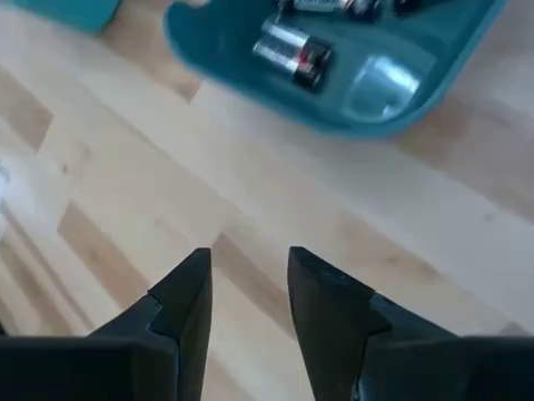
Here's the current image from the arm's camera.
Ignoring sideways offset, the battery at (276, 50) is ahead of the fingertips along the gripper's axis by 0.153 m.
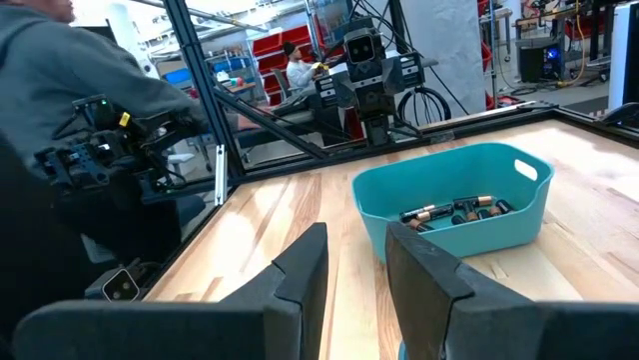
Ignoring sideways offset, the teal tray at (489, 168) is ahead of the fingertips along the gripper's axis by 0.317 m.
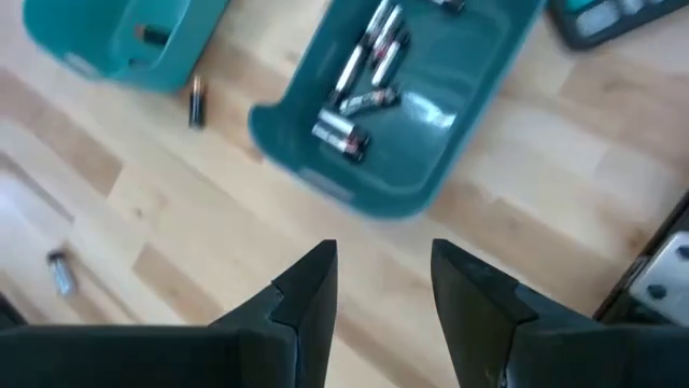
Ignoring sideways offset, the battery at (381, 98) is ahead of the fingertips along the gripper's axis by 0.207 m.
